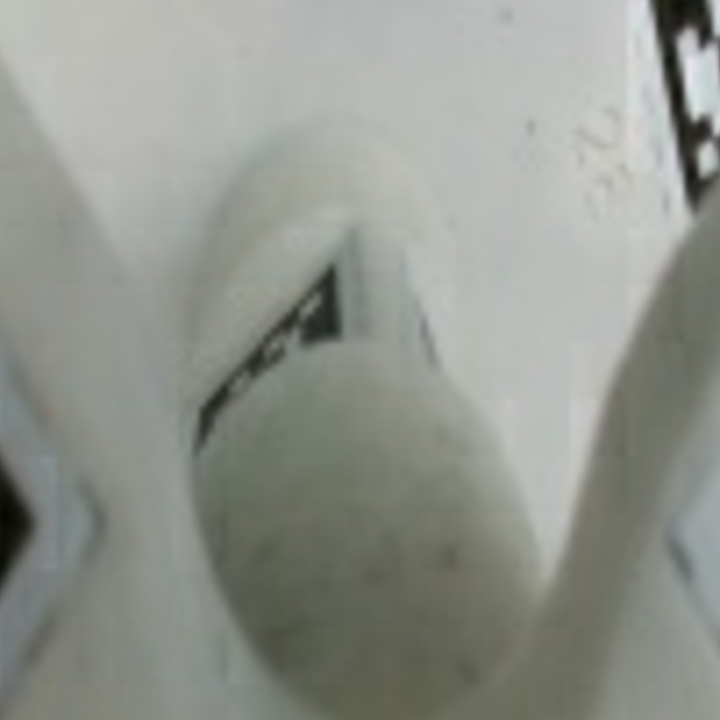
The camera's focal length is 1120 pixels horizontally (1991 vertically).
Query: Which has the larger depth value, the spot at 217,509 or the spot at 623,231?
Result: The spot at 623,231 is deeper.
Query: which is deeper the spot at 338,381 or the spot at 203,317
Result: I'd go with the spot at 203,317.
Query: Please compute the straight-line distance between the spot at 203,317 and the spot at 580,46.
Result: Approximately 58 mm.
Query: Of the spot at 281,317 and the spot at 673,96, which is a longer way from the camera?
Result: I think the spot at 673,96.
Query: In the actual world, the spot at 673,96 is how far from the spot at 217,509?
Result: Approximately 91 mm.
